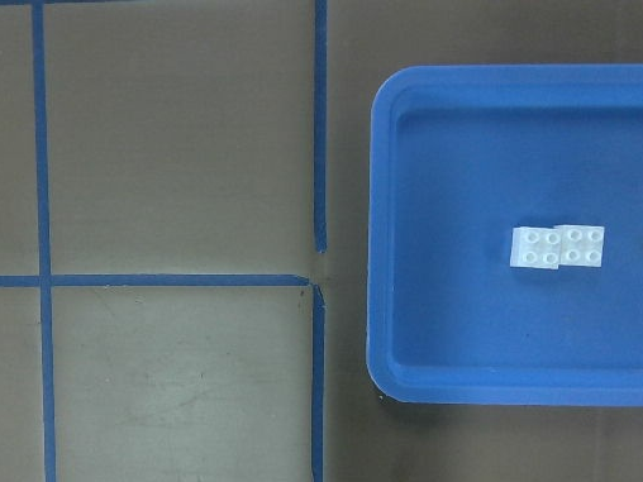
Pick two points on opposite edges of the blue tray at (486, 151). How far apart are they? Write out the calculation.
Actual span ~ 26.5 cm
Edge pixels: (514, 66), (514, 402)
Apparent span = 402 - 66 = 336 px
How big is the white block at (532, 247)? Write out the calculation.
Actual span ~ 3.7 cm
Edge pixels: (512, 246), (560, 249)
Apparent span = sqrt((560 - 512)**2 + (249 - 246)**2) = 48 px
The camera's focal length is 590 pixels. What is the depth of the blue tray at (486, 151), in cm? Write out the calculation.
Distance from the camera = focal length * actual span / apparent span = 590 * 26.5 / 336 = 46.5 cm
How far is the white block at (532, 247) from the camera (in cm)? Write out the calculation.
Distance from the camera = focal length * actual span / apparent span = 590 * 3.7 / 48 = 45.5 cm
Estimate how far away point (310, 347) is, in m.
0.512
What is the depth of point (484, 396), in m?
0.476
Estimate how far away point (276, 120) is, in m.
0.498
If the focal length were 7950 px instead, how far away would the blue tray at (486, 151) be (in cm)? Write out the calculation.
Distance from the camera = focal length * actual span / apparent span = 7950 * 26.5 / 336 = 627.0 cm
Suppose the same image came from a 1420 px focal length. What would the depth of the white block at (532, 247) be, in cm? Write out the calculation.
Distance from the camera = focal length * actual span / apparent span = 1420 * 3.7 / 48 = 109.5 cm
